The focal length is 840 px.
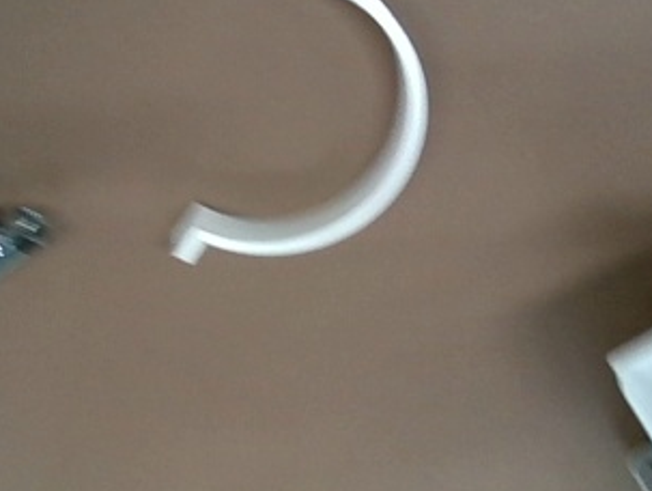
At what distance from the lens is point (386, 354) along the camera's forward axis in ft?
1.785

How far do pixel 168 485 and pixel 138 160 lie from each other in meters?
0.246

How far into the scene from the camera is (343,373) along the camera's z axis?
0.547 meters

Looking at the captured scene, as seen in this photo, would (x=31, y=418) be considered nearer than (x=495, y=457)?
Yes

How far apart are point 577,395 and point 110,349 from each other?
0.316 m

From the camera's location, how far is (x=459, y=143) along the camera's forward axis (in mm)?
476

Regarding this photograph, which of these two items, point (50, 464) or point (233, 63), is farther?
point (50, 464)

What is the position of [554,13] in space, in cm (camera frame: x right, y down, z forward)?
(12.0, -12.3, 44.7)

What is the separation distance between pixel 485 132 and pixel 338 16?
108 mm

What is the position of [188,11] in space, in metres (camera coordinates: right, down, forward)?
(-0.071, -0.119, 0.420)

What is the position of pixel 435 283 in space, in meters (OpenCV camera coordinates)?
(0.067, 0.023, 0.521)

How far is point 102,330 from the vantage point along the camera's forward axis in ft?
1.664

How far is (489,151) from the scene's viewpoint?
18.96 inches

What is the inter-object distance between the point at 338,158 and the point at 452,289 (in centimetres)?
11.8

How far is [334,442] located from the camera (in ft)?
1.890

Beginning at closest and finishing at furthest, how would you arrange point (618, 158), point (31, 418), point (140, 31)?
1. point (140, 31)
2. point (618, 158)
3. point (31, 418)

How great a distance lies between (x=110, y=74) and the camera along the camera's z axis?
1.412 feet

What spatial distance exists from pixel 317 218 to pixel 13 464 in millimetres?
271

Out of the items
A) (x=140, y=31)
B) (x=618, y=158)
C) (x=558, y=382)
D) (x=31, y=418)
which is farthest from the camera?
(x=558, y=382)

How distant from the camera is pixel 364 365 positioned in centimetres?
54.6

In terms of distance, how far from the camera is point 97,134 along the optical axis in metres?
0.446

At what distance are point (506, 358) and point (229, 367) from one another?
0.600 ft

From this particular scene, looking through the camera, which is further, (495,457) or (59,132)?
(495,457)
